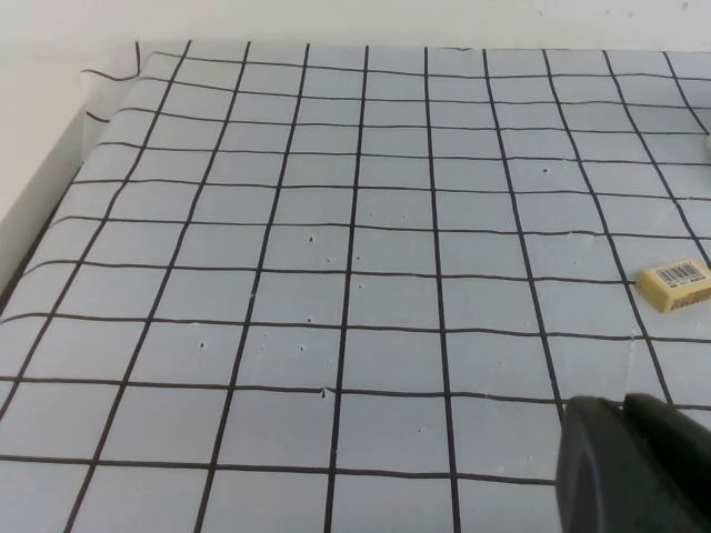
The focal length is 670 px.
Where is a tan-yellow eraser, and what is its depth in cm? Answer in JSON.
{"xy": [680, 283], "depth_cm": 33.9}
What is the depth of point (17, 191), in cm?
43.8
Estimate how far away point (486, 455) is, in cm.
28.5
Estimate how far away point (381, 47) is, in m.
0.588
